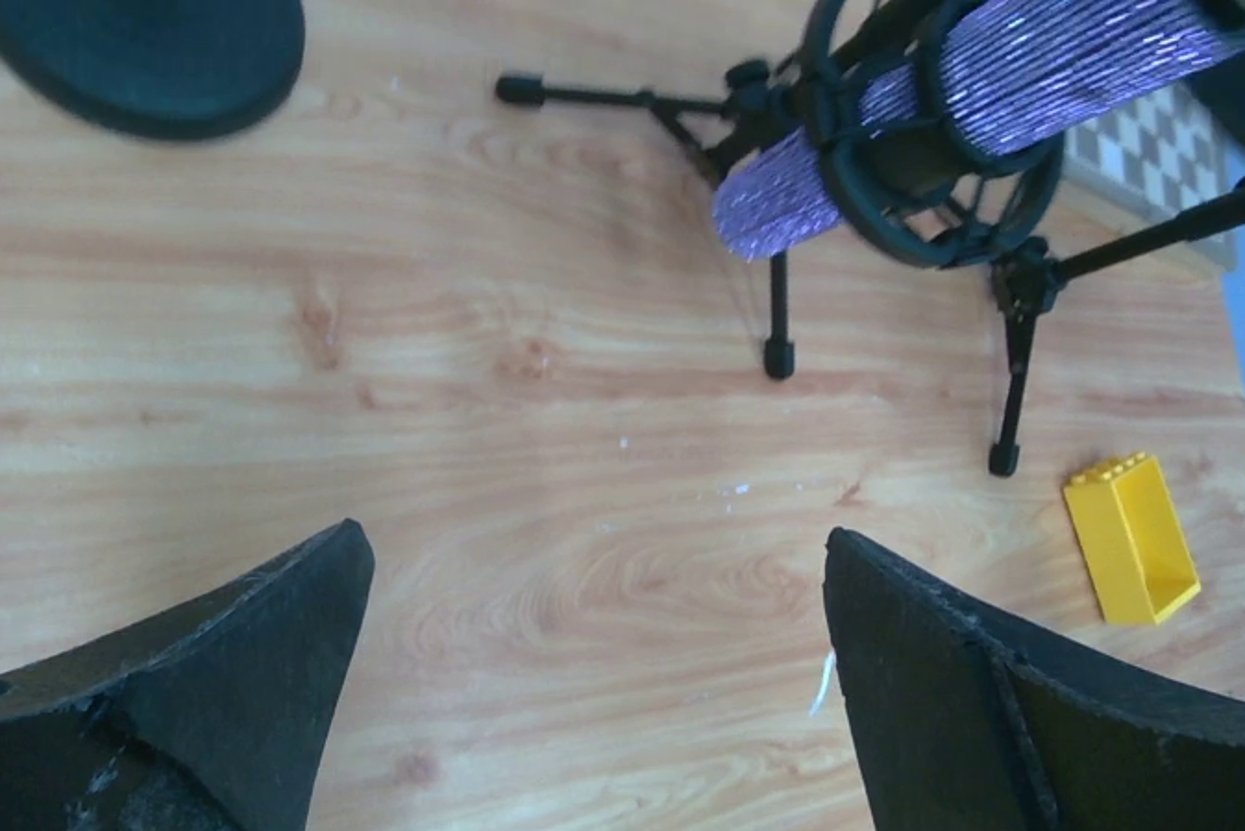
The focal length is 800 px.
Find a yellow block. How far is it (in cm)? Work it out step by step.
Position in the image: (1134, 537)
Edge pixels: (1105, 461), (1159, 623)
Span in pixels = sqrt((1159 - 1105)**2 + (623 - 461)**2) = 171 px
Real span ~ 10.8 cm
Depth = focal length * real span / span in pixels = 800 * 10.8 / 171 = 50.5 cm
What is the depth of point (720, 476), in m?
0.39
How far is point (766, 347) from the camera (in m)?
0.41
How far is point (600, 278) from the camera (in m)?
0.38
